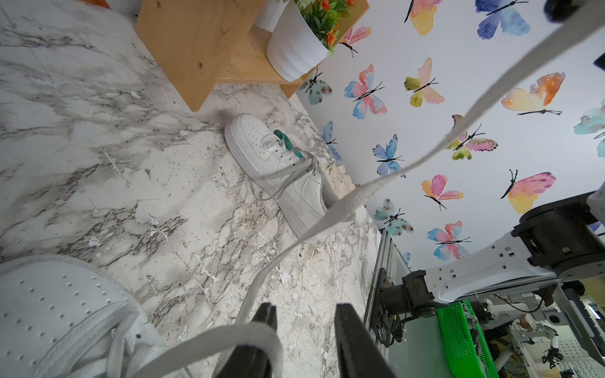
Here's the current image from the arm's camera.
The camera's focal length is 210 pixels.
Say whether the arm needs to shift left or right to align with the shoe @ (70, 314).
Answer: For the shoe @ (70, 314), it's left.
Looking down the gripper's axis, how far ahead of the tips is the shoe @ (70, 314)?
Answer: Around 3.0 cm forward.
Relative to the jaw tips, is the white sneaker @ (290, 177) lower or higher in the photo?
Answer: The white sneaker @ (290, 177) is higher in the photo.
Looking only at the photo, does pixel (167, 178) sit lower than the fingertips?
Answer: No.
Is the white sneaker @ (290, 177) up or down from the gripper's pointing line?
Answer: It's down.
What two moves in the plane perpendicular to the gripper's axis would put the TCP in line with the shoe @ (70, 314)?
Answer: It's 15.7 cm left and 4.4 cm down in the gripper's frame.
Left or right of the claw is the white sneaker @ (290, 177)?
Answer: Left for the white sneaker @ (290, 177).
